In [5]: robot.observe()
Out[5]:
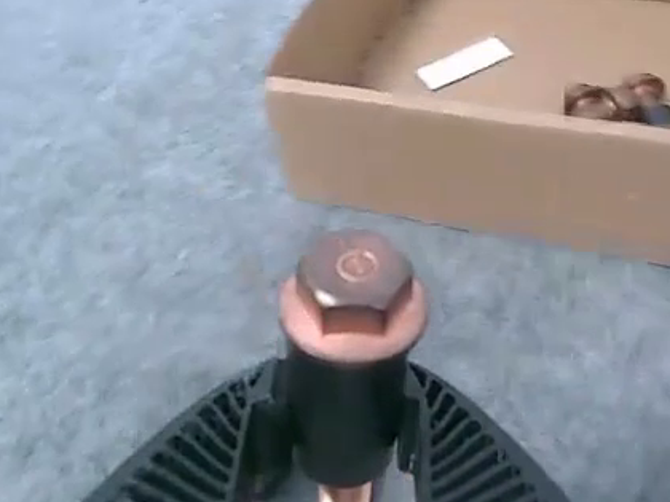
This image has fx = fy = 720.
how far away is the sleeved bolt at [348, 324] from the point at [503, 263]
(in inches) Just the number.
7.9
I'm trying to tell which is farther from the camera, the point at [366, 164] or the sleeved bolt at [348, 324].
point at [366, 164]
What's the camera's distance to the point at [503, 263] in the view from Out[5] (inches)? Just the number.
11.7
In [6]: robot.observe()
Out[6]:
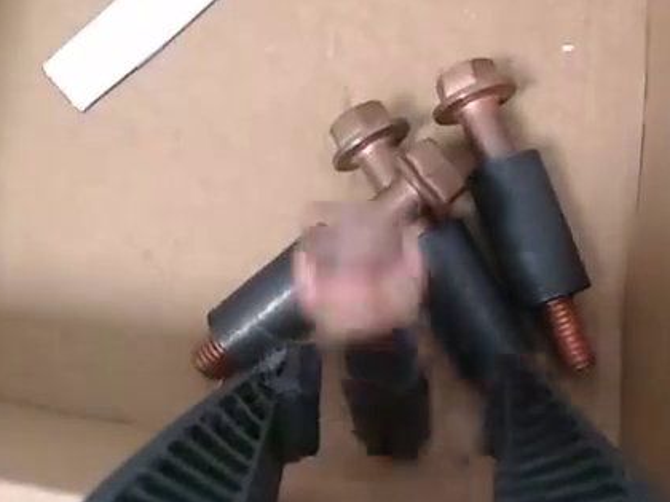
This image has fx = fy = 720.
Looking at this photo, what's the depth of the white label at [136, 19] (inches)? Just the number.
7.6
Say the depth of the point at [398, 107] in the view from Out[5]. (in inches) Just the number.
10.5
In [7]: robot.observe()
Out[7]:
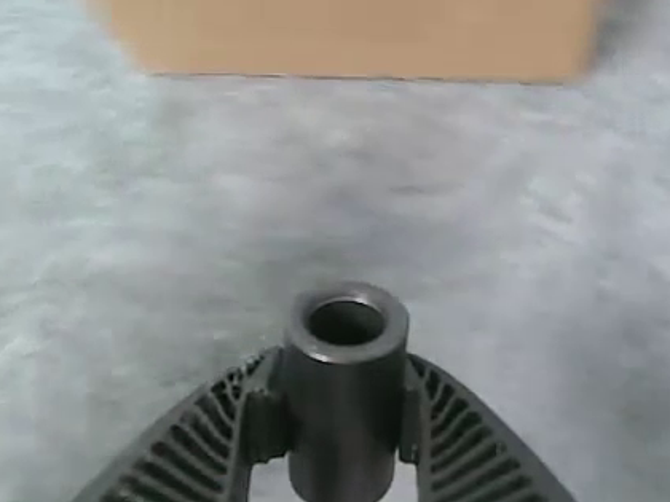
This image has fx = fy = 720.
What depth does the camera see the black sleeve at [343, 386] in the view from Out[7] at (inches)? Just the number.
4.4
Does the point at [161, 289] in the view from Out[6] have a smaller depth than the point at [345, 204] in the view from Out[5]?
Yes.
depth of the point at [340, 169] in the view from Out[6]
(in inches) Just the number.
6.7
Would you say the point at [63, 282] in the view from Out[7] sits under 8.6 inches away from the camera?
No.
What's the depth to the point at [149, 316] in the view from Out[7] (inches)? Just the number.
10.7
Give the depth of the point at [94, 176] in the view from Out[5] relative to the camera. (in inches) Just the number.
14.7
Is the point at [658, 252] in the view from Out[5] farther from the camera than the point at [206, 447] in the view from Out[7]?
Yes.
